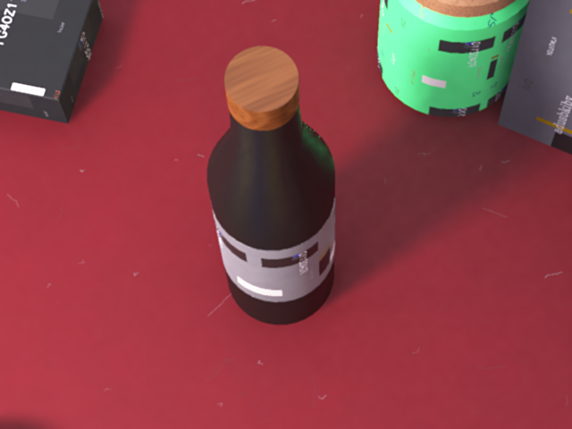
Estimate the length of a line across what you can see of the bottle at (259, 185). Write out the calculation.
True span ≈ 5.9 cm
Opposite edges: (207, 185), (334, 185)
Apparent span = 334 - 207 = 127 px
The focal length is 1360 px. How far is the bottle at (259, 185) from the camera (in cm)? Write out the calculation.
Distance = focal length · true span / apparent span = 1360 · 5.9 / 127 = 63.2 cm
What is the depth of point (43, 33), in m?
0.79
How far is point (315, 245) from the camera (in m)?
0.66
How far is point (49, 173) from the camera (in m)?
0.79
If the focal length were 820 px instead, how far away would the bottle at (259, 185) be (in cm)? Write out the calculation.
Distance = focal length · true span / apparent span = 820 · 5.9 / 127 = 38.1 cm
